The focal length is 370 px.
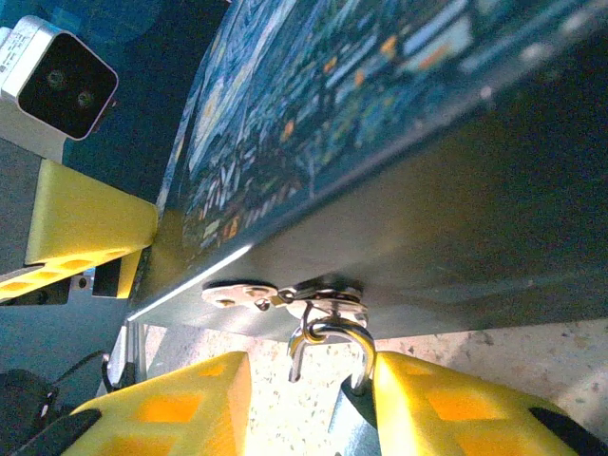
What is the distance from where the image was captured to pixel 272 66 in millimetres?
69

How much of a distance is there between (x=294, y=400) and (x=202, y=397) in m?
0.100

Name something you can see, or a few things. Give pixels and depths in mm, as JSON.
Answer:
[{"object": "padlock", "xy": [351, 423], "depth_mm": 96}, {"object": "hasp", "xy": [237, 294], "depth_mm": 74}]

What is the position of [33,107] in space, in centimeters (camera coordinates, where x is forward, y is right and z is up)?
(17.0, -12.5, 5.7)

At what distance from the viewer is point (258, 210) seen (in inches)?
2.09

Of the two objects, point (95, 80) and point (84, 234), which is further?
point (95, 80)

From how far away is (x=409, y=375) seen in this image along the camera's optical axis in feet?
0.249

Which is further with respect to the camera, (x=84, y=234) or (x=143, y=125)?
(x=143, y=125)

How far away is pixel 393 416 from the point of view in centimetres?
7.3

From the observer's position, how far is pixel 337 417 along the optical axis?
10.2 centimetres

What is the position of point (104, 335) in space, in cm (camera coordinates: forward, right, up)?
(66.6, -36.4, -18.8)

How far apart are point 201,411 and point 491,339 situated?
73 mm

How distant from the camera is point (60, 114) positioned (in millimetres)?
182

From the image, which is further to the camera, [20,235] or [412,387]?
[20,235]

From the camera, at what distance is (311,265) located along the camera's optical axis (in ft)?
0.199

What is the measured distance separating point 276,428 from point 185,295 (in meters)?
0.107

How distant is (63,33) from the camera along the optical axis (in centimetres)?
16.6

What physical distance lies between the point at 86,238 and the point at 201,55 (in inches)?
23.47
